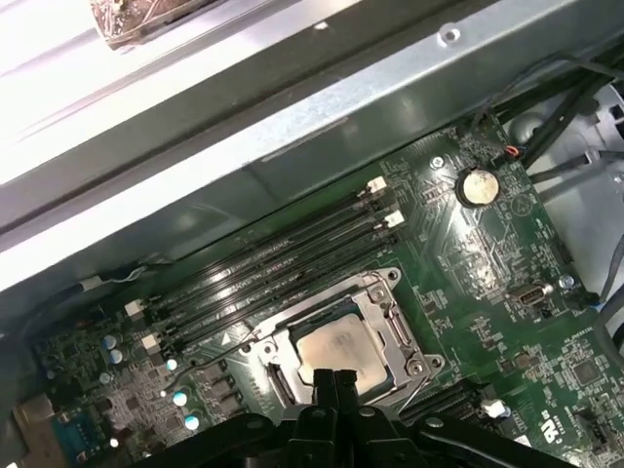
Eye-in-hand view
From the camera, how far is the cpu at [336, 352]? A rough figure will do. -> 21 cm.
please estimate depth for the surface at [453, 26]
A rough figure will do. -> 7 cm.
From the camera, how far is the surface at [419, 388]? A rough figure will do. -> 22 cm.
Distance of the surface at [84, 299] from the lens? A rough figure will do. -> 20 cm.
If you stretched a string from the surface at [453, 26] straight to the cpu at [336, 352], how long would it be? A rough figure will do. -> 17 cm.
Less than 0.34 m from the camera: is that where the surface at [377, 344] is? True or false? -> True.
